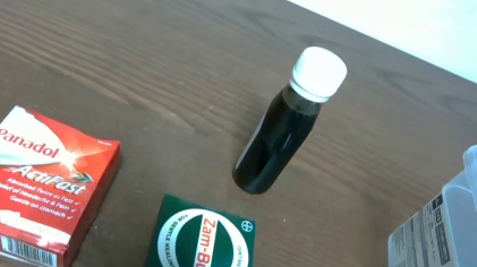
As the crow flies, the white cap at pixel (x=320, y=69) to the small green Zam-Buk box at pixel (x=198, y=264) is 5.3 in.
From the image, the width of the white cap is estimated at 1.1 in.
